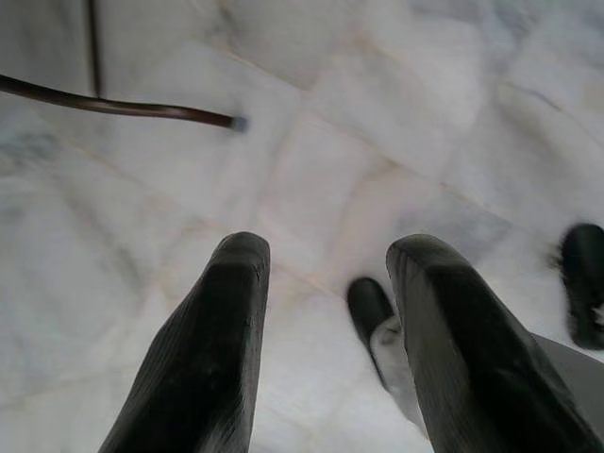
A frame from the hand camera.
Tell me the distance from the viewpoint to point (369, 438). [millimeters] Tell me briefly.
Somewhere near 635mm.
Give me the range from the camera to point (341, 399). [millimeters] Tell me briefly.
Approximately 643mm.
How far back from the lens is point (57, 27)? [millimeters] Tell me briefly.
845mm, roughly.
Estimate depth: point (369, 293). [millimeters] Tell me briefly.
About 628mm from the camera.
How far off is point (365, 110) from whoever took this picture? [millimeters] Tell me briefly.
About 665mm.
How far is point (290, 334) from where the picture was taken? [millimeters] Tell me briefly.
I'd say 658mm.
Estimate the distance that separates point (369, 293) and point (290, 334). [millimeters] Tell me briefly.
I'd say 154mm.
